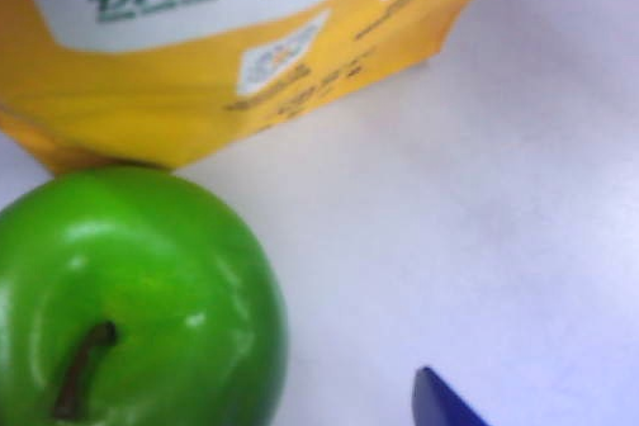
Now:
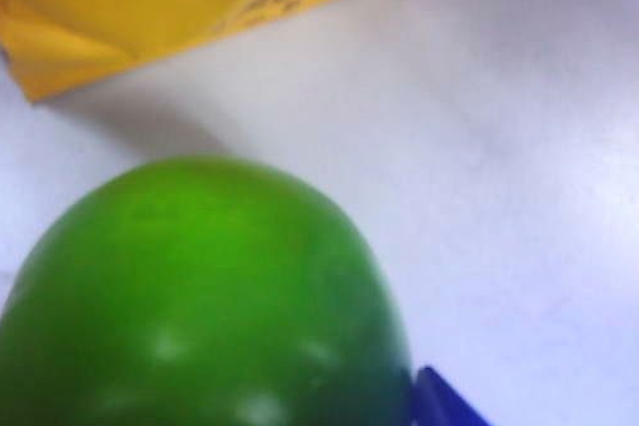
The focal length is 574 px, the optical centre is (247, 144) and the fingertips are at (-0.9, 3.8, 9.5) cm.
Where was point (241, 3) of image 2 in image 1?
[247, 127]
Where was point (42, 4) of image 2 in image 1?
[80, 136]
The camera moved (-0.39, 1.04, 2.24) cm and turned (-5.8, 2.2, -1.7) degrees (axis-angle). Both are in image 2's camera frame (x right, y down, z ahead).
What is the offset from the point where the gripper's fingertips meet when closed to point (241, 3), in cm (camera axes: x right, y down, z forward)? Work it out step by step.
Match in image 1: (247, 127)
Lens distortion: small
Without the rotation = (247, 127) rotated by (5.8, -2.2, 1.7) degrees = (226, 68)
Disparity in y = 68 - 3 = 65 px
Pixels from centre = 68 - 144 = -76 px
Depth = (focal length * move down - pixels from centre * move ahead) / disparity = (574 * 1.04 - (-76) * 2.24) / 65 = (596.96 - (-170.24)) / 65 = 767.2 / 65 = 11.8 cm
Right of the camera = (x - centre x) * depth / focal length = (241 - 247) * 11.8 / 574 = -0.1 cm
Down from the camera = (y - centre y) * depth / focal length = (3 - 144) * 11.8 / 574 = -2.9 cm
Offset = (right, down, depth) - fingertips = (-0.1, -2.9, 11.8) - (-0.9, 3.8, 9.5) = (0.8, -6.7, 2.3) cm
Between the fingers? no
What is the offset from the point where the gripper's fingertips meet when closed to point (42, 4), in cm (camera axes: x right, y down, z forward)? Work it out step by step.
Match in image 1: (80, 136)
Lens distortion: small
Without the rotation = (80, 136) rotated by (5.8, -2.2, 1.7) degrees = (56, 72)
Disparity in y = 72 - 4 = 68 px
Pixels from centre = 72 - 144 = -72 px
Depth = (focal length * move down - pixels from centre * move ahead) / disparity = (574 * 1.04 - (-72) * 2.24) / 68 = (596.96 - (-161.28)) / 68 = 758.24 / 68 = 11.2 cm
Right of the camera = (x - centre x) * depth / focal length = (42 - 247) * 11.2 / 574 = -4.0 cm
Down from the camera = (y - centre y) * depth / focal length = (4 - 144) * 11.2 / 574 = -2.7 cm
Offset = (right, down, depth) - fingertips = (-4.0, -2.7, 11.2) - (-0.9, 3.8, 9.5) = (-3.1, -6.5, 1.7) cm
Between the fingers? no
